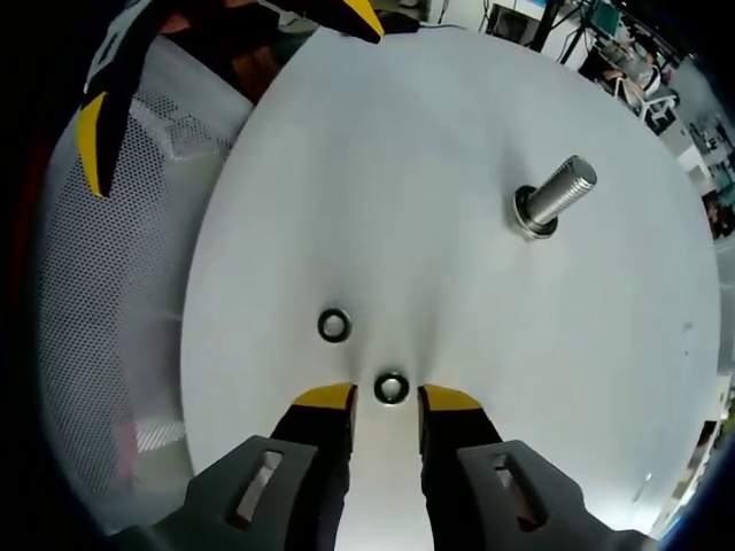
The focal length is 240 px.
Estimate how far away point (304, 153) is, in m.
0.154
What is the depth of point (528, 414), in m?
0.114
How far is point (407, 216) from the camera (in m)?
0.141
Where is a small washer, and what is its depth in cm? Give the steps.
Pixel: (391, 389)
Edges: (374, 388), (408, 388)
Size in pixels = 408 − 374 = 34 px
Real size ≈ 1.8 cm
Distance = focal length × real size ÷ size in pixels = 240 × 1.8 ÷ 34 = 12.7 cm
